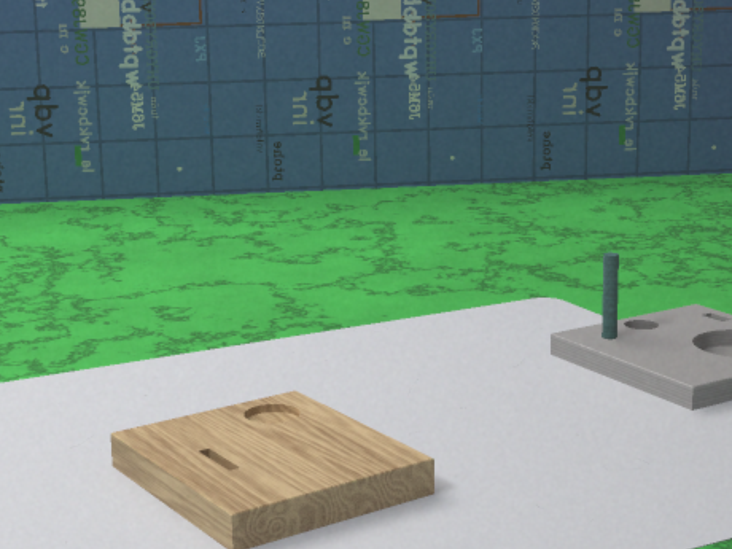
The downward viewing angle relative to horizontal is 14°.
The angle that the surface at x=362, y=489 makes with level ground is 89°.
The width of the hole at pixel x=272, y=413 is 0.027m.
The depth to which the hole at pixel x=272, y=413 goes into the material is 0.004m.
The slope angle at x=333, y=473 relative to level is 0°.
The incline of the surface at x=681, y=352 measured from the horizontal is 0°.
